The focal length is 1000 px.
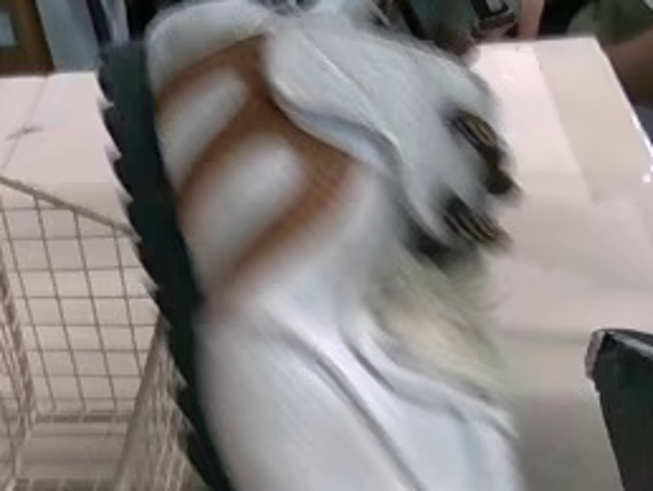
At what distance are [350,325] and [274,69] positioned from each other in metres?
0.053

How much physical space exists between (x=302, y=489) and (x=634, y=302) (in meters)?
0.363

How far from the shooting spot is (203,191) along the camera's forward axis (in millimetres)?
187

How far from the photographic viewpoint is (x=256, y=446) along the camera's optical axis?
16.1cm

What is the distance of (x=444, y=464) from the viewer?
16.9 centimetres

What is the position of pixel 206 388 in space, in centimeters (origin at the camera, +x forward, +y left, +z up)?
(16.8, 2.0, -2.4)

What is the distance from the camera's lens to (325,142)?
0.189m

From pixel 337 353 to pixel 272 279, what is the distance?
0.057 feet

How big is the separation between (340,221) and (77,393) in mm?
285

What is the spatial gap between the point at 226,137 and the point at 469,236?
4.9 cm

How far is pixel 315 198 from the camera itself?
18.4 cm

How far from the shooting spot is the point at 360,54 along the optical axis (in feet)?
0.657

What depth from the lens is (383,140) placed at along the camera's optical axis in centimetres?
19.1

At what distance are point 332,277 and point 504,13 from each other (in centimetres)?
14.0

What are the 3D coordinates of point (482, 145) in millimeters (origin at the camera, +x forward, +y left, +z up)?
(200, -29, 19)

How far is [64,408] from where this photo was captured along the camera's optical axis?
0.426 m

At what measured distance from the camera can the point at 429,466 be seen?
0.548 feet

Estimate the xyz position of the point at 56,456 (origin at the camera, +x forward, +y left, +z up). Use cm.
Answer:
(40.7, 11.3, -8.8)
